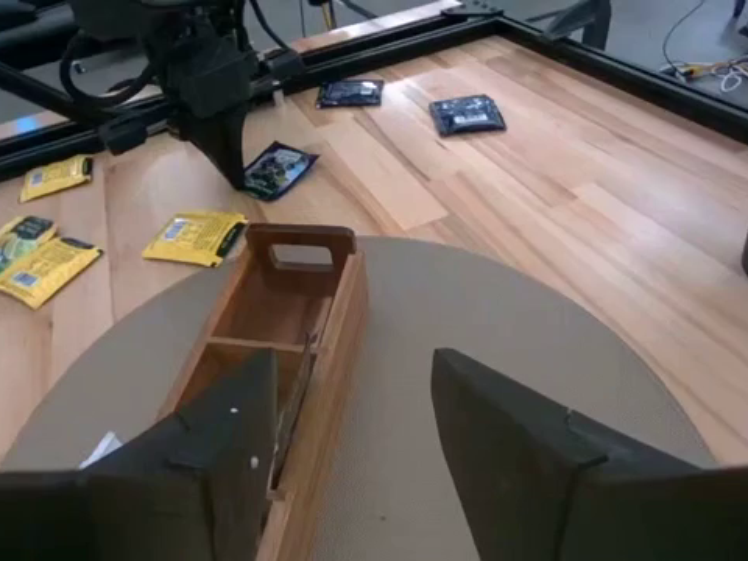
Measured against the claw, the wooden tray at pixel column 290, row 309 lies left.
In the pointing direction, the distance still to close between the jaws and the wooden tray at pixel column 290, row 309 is 21.6cm.
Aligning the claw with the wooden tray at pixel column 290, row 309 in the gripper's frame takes 2.5cm to the left and 8.0cm down.
